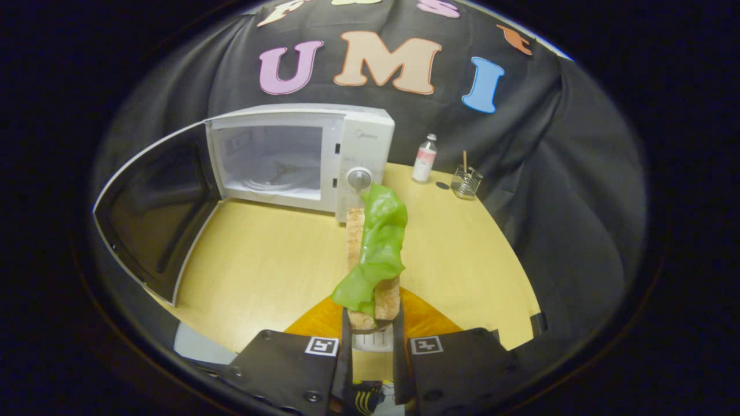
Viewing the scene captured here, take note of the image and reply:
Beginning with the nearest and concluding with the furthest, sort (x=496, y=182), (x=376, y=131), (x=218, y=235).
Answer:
1. (x=376, y=131)
2. (x=218, y=235)
3. (x=496, y=182)

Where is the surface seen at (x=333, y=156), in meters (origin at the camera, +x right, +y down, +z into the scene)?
(-0.071, -0.119, 0.331)

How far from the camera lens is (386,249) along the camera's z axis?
0.110 meters

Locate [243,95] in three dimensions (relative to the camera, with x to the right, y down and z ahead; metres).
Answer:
(-0.578, -0.600, 0.507)

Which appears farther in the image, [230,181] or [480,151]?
[480,151]

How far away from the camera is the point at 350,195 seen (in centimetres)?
35.8

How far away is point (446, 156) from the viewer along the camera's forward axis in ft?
2.382

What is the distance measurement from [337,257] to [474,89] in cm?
81.3

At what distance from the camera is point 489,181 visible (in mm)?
791

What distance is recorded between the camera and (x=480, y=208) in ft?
1.920

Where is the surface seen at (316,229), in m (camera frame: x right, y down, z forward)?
(-0.119, 0.043, 0.388)

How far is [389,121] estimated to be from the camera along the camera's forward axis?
263mm

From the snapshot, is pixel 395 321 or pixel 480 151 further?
pixel 480 151

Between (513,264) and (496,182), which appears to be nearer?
(513,264)

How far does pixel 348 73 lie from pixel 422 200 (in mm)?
593

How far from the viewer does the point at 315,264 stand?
1.032 ft

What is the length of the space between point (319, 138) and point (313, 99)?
0.397 metres

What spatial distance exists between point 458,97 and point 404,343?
2.638ft

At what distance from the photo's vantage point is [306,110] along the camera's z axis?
26.4cm

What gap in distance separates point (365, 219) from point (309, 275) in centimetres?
23.1

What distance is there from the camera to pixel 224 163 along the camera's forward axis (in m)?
0.331

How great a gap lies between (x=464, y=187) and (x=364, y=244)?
23.30 inches

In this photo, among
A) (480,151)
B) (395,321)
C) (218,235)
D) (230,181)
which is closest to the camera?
(395,321)
